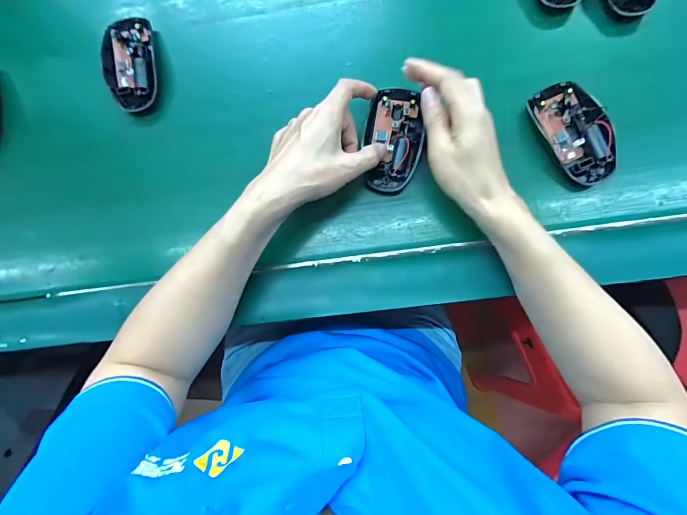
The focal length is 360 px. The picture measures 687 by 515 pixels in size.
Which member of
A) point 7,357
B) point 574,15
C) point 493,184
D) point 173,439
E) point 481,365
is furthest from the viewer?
point 481,365

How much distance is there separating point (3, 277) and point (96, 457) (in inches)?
12.15

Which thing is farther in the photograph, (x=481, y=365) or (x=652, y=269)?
(x=481, y=365)

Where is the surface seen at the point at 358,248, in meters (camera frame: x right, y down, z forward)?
(0.016, -0.009, 0.372)

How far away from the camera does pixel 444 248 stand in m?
0.363

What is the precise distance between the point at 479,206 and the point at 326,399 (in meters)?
0.199

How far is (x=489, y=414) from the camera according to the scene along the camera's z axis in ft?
3.367

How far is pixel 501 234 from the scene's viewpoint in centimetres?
30.4

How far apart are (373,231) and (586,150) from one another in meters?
0.219

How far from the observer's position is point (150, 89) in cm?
39.8

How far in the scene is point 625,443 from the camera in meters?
0.236

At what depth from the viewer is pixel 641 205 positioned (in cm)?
34.7

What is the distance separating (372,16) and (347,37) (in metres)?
0.035

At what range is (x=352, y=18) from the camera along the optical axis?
406mm

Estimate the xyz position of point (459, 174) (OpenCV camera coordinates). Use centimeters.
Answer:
(9.7, -6.8, 30.1)

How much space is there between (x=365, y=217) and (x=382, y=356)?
6.18 inches

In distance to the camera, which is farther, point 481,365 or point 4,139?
point 481,365

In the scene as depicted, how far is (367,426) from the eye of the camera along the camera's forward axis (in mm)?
240

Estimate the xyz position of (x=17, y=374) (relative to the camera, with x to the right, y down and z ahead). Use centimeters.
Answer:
(-40.4, 14.5, 45.0)

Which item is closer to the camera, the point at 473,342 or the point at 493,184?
the point at 493,184

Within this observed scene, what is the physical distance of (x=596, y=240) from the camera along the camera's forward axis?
0.351m

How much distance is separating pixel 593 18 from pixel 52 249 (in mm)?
624

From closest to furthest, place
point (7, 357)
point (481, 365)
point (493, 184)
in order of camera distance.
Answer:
point (493, 184) < point (7, 357) < point (481, 365)
